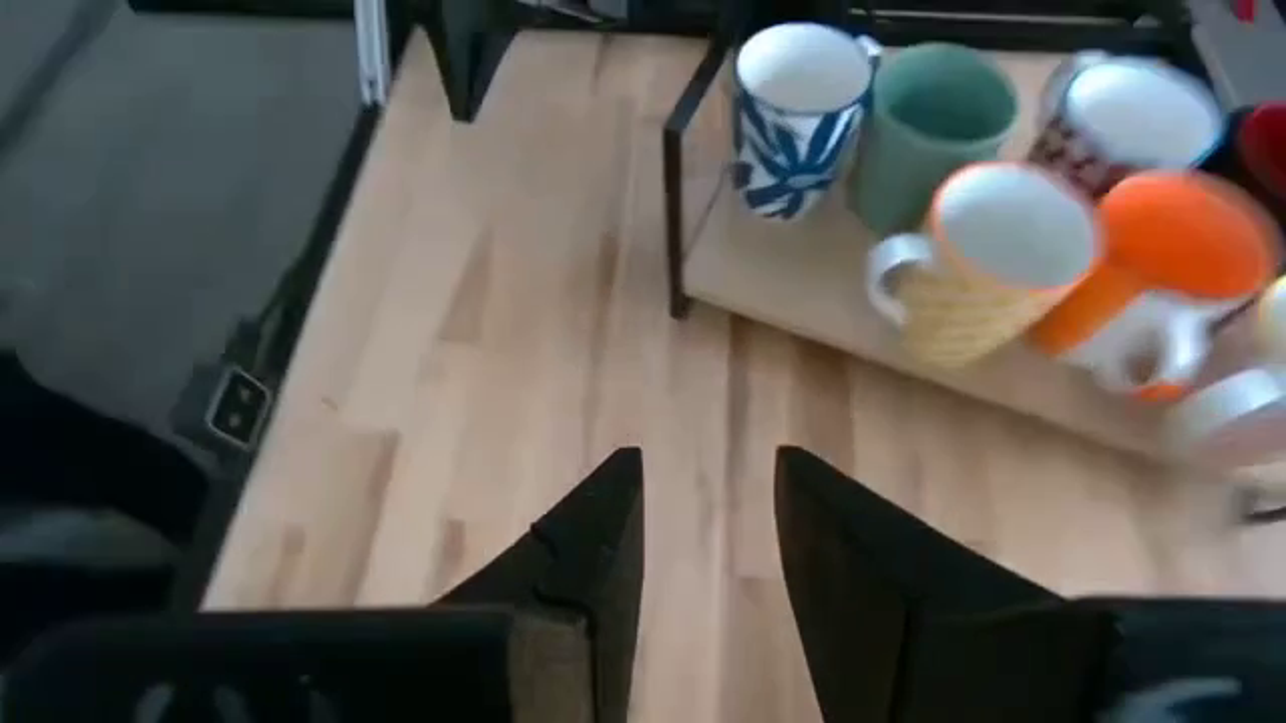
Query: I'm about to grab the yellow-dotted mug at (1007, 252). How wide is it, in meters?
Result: Roughly 0.080 m.
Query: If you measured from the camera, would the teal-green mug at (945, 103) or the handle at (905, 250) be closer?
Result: The handle.
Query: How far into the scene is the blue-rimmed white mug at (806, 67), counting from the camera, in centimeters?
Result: Roughly 40.1 cm.
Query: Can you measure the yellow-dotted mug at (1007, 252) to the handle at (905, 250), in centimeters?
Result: Roughly 5.8 cm.
